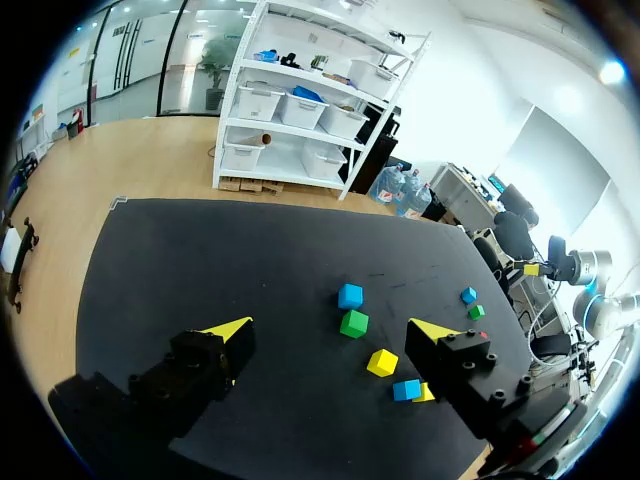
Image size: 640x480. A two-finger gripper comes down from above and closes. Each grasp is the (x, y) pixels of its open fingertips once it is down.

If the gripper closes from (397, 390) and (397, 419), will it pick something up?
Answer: No

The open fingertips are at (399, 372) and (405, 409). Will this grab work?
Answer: Yes

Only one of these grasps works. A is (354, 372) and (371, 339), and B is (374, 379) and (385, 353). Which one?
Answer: B

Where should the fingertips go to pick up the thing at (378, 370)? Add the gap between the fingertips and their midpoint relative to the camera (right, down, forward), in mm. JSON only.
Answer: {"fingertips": [[357, 374], [396, 353]], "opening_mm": 82, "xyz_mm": [74, 179, 275]}

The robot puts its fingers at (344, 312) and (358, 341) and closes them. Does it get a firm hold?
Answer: Yes

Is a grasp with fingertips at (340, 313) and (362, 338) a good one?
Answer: Yes

